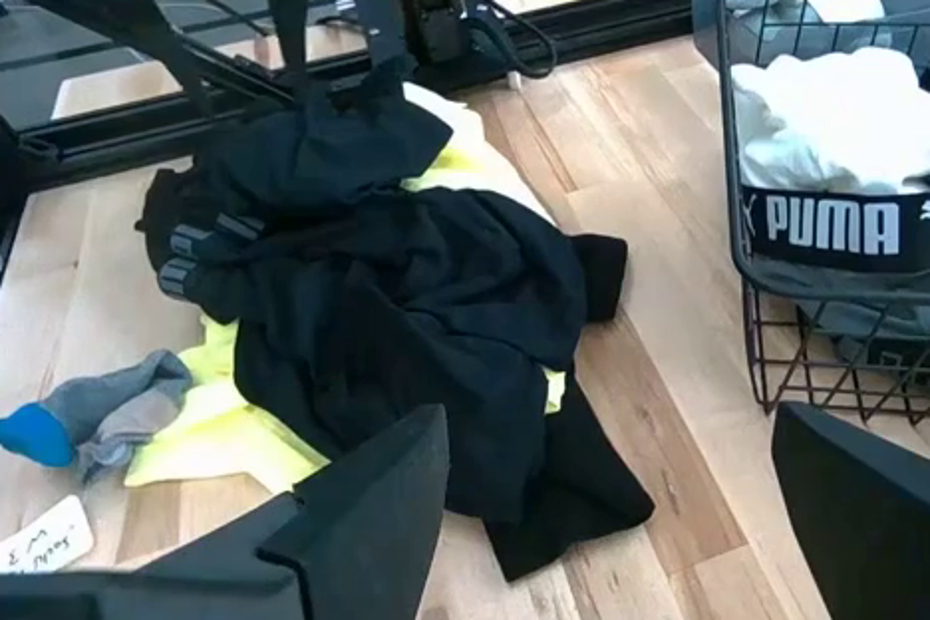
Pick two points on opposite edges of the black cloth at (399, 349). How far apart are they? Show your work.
Physical span ≈ 16.7 cm
Edge pixels: (327, 454), (506, 198)
Span in the image = sqrt((506 - 327)^2 + (454 - 198)^2) = 312 px
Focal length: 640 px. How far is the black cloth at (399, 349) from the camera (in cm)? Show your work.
Distance from the camera = focal length * physical span / span in the image = 640 * 16.7 / 312 = 34.3 cm
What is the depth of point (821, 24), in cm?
47.8
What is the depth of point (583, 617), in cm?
29.2
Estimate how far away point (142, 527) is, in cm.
33.1
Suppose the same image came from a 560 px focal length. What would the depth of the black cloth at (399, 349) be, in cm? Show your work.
Distance from the camera = focal length * physical span / span in the image = 560 * 16.7 / 312 = 30.0 cm
